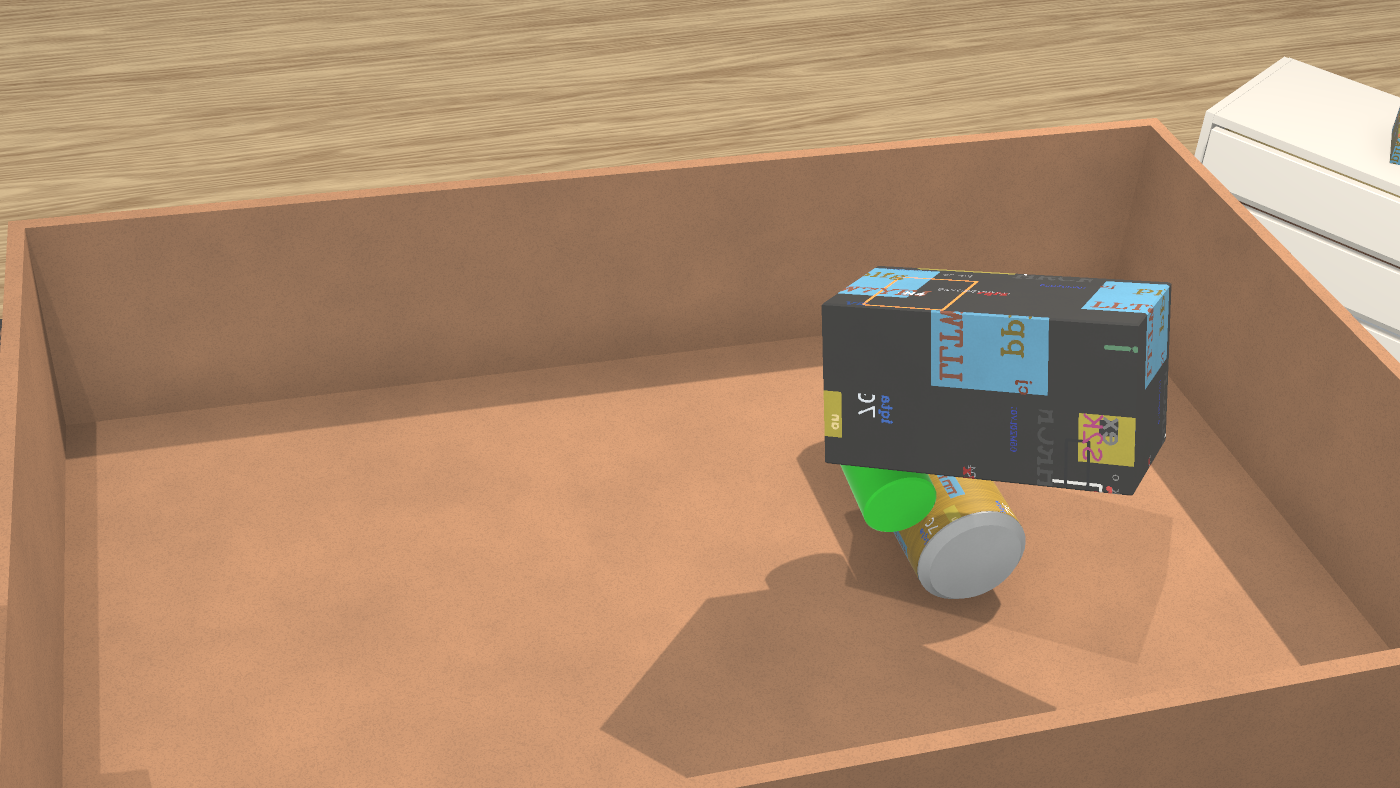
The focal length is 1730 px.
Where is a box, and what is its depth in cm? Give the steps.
Position in the image: (998, 376)
Edges: (823, 370), (1167, 389)
Size in the image = √((1167 − 823)² + (389 − 370)²) = 345 px
Physical size ≈ 14.3 cm
Depth = focal length × physical size / size in the image = 1730 × 14.3 / 345 = 71.7 cm
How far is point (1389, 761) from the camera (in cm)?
66.8
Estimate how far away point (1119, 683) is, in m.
0.776
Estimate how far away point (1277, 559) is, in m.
0.849
